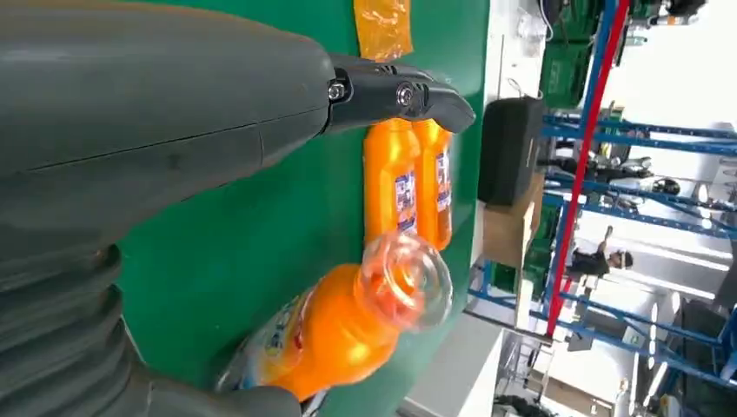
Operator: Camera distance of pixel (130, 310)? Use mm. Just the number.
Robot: 273
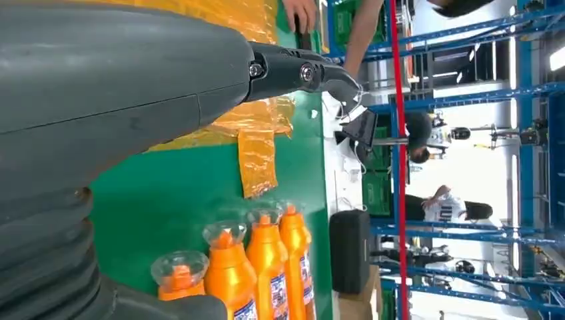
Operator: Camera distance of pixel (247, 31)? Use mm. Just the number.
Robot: 527
